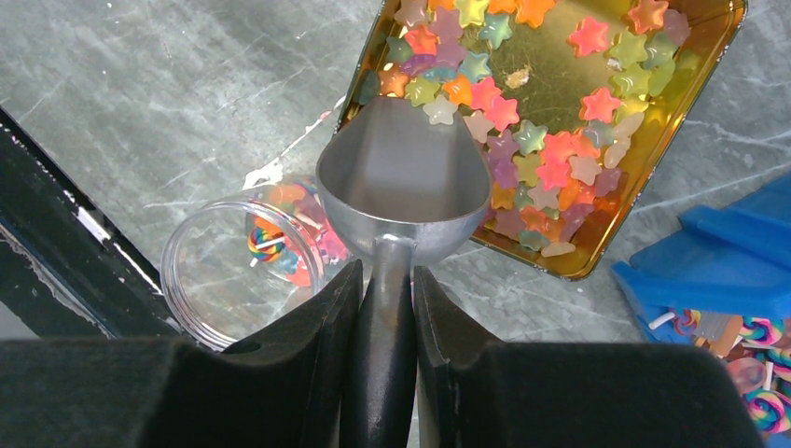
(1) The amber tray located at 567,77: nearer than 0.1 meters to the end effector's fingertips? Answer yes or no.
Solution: no
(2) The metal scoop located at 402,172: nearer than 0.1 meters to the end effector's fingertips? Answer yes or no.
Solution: yes
